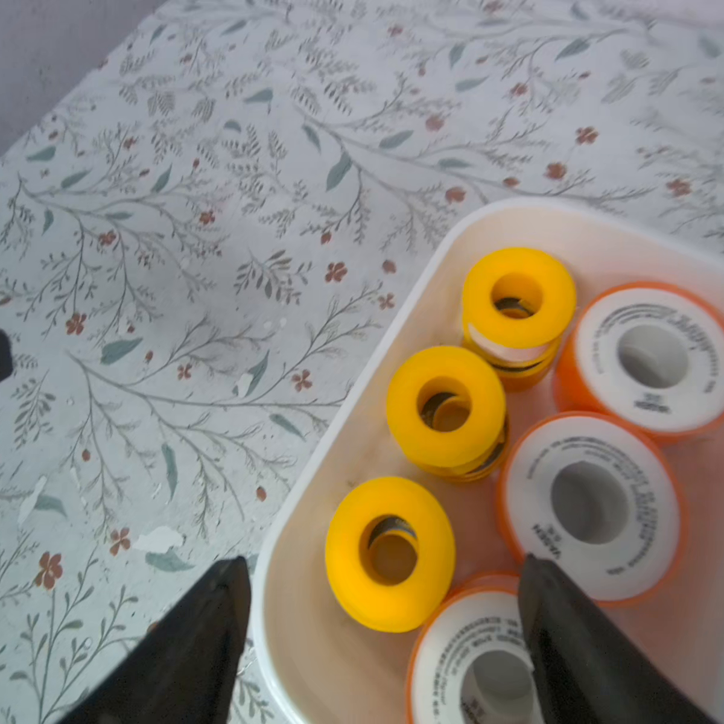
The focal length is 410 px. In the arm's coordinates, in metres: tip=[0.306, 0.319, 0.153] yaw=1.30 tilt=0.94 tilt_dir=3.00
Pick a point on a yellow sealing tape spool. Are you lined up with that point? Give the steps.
Yellow sealing tape spool: pixel (390, 529)
Going straight down, the gripper lands at: (420, 580)
Offset right in the picture ≈ -0.017 m
Offset up in the picture ≈ 0.021 m
Picture right, in the arm's axes = (cos(yaw), sin(yaw)) = (cos(1.30), sin(1.30)) = (0.267, 0.964)
Picture up, in the arm's axes = (-sin(yaw), cos(yaw)) = (-0.964, 0.267)
Move = offset right × picture right + offset up × picture up = -0.017 × (0.267, 0.964) + 0.021 × (-0.964, 0.267) = (-0.025, -0.011) m
Goal = tip + move = (0.306, 0.319) + (-0.025, -0.011) = (0.281, 0.308) m
Distance to move = √((-0.025)² + (-0.011)²) = 0.027 m
Lined up (within 0.02 m)? 0.027 ≥ 0.02, so no
